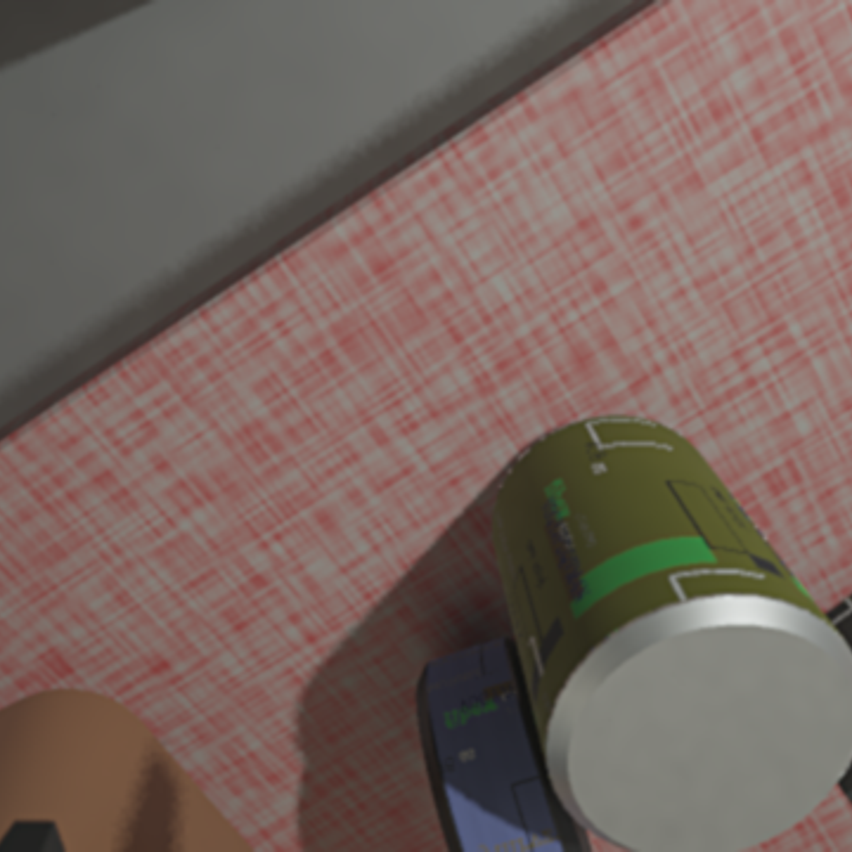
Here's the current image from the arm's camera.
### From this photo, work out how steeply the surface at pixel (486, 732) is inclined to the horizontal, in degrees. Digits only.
64

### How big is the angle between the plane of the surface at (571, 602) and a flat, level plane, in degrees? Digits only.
90

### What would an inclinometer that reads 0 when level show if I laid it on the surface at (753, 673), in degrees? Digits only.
0

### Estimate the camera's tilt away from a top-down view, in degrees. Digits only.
23

